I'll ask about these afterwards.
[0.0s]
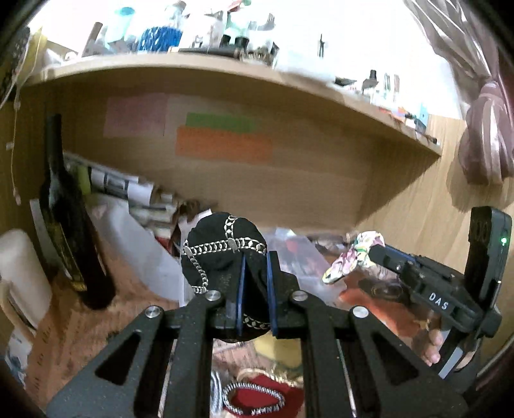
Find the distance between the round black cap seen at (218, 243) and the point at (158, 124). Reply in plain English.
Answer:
The real-world distance between the round black cap seen at (218, 243) and the point at (158, 124) is approximately 0.337 meters.
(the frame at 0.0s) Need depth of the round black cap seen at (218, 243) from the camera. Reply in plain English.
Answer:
The round black cap seen at (218, 243) lies at roughly 0.124 meters from the camera.
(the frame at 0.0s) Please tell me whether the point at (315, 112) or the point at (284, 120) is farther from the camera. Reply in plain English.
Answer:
Of the point at (315, 112) and the point at (284, 120), the one farther from the camera is the point at (284, 120).
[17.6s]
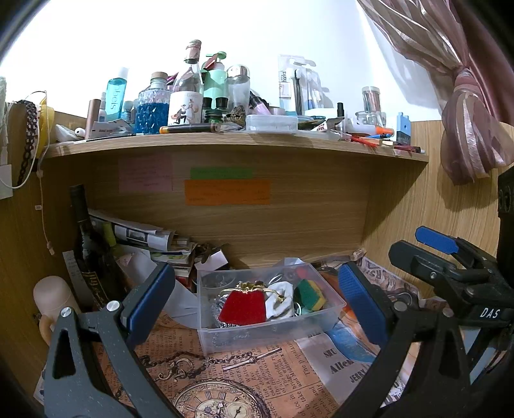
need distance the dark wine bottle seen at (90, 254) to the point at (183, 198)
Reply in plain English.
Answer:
The vector from the dark wine bottle seen at (90, 254) to the point at (183, 198) has a length of 0.262 meters.
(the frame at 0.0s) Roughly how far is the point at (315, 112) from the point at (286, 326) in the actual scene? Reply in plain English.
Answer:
The direct distance between the point at (315, 112) and the point at (286, 326) works out to 0.355 meters.
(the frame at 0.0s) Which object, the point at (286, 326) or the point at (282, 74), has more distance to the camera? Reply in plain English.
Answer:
Of the two, the point at (286, 326) and the point at (282, 74), the farther is the point at (282, 74).
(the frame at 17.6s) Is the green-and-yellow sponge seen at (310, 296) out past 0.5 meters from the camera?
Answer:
no
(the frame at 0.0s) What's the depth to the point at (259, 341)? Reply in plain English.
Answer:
The range from the camera to the point at (259, 341) is 0.236 meters.
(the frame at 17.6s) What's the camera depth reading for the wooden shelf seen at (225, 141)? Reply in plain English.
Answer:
The wooden shelf seen at (225, 141) has a depth from the camera of 0.231 meters.
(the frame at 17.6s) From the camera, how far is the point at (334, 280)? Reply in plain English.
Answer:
The camera's distance to the point at (334, 280) comes out to 0.480 meters.
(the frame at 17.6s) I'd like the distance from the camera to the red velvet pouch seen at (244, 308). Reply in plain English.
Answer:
The distance between the lens and the red velvet pouch seen at (244, 308) is 0.296 meters.
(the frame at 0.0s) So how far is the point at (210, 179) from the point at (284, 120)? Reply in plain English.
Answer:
The distance of the point at (210, 179) from the point at (284, 120) is about 0.204 meters.
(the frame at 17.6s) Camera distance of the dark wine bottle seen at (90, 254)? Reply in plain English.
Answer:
The distance between the lens and the dark wine bottle seen at (90, 254) is 0.216 meters.
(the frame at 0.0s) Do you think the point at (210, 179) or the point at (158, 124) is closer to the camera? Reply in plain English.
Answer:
Looking at the point at (210, 179) and the point at (158, 124), the camera sits closer to the point at (158, 124).
